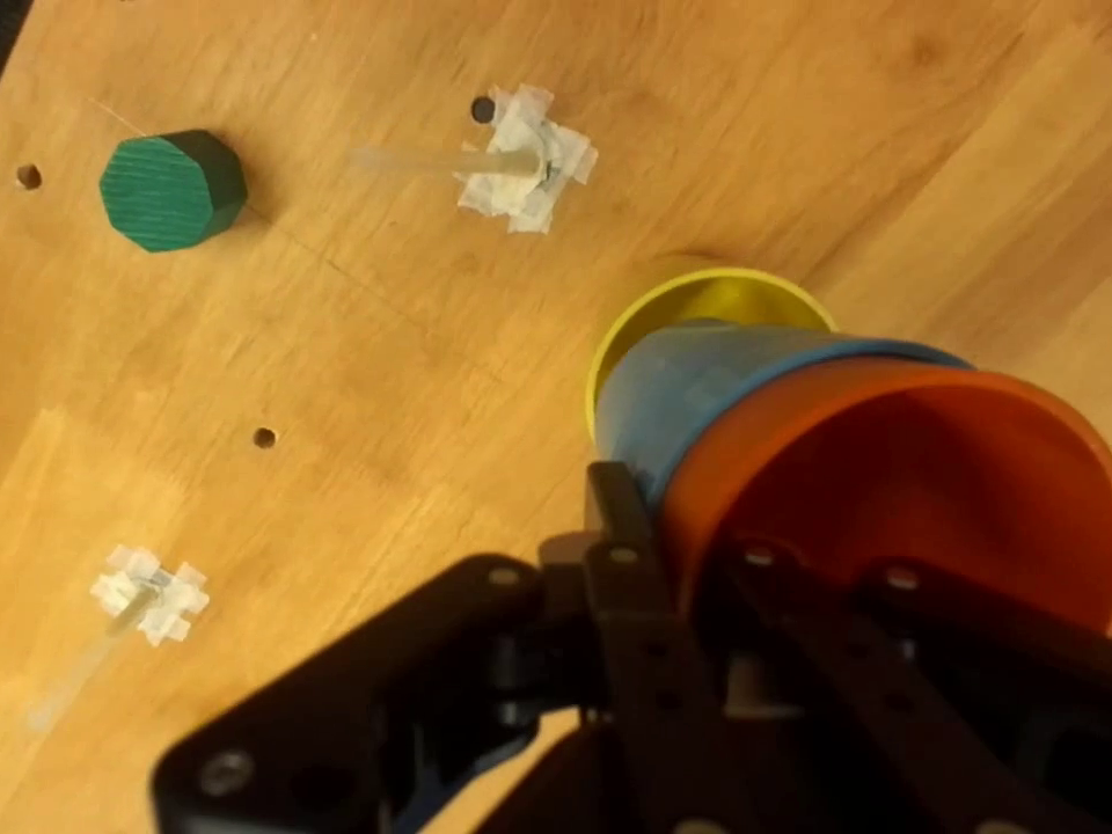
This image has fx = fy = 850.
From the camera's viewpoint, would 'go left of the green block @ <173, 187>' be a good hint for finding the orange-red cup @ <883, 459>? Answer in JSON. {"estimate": "no"}
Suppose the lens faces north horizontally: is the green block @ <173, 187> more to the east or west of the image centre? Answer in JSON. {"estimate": "west"}
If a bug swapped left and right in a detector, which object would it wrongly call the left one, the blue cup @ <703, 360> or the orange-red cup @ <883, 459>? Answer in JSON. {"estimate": "the orange-red cup"}
